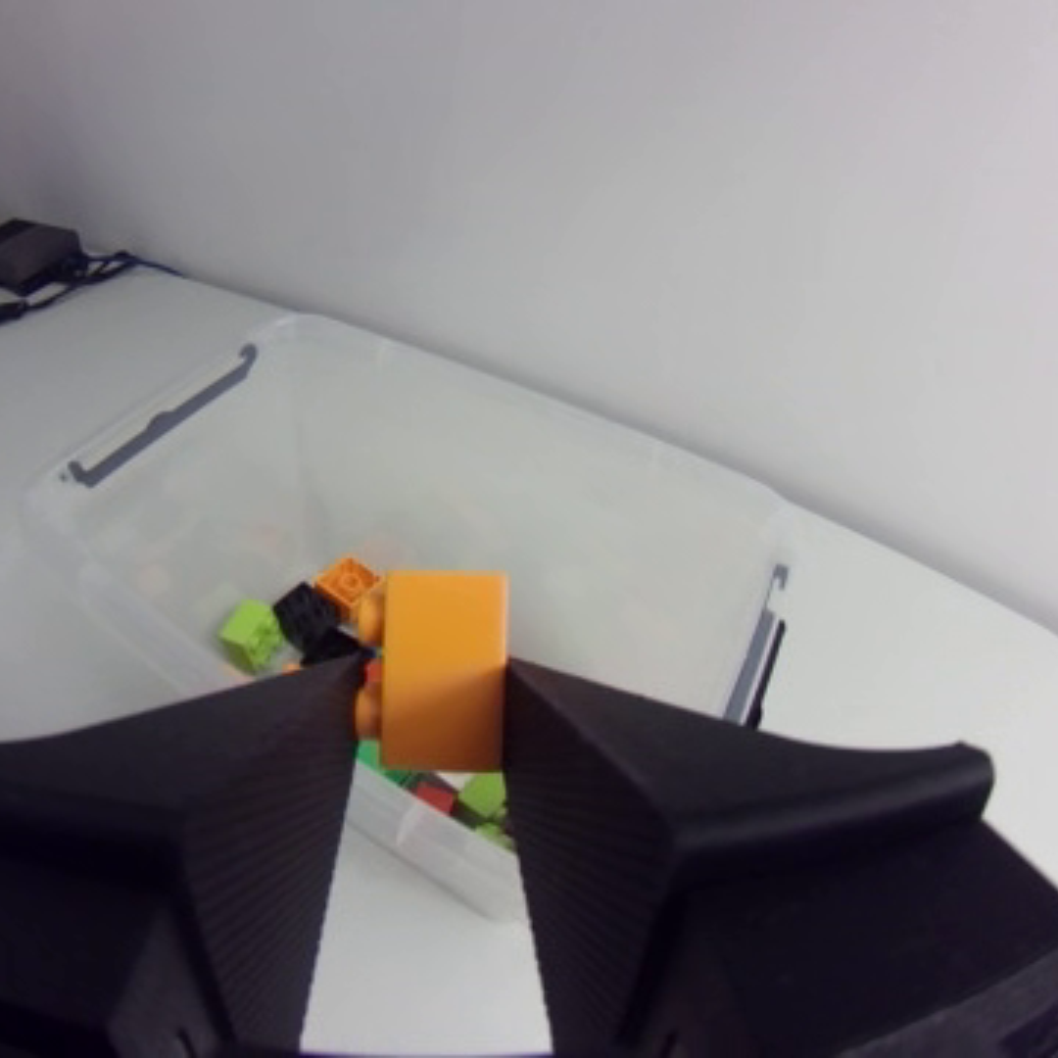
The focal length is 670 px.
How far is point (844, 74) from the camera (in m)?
0.30
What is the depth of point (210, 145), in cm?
64.6
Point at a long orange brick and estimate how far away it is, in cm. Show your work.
Position in the image: (442, 662)
Edges: (432, 571), (432, 768)
Size in the image = 768 - 571 = 197 px
Real size: about 3.1 cm
Distance from the camera = focal length * real size / size in the image = 670 * 3.1 / 197 = 10.5 cm
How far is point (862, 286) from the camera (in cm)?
38.5
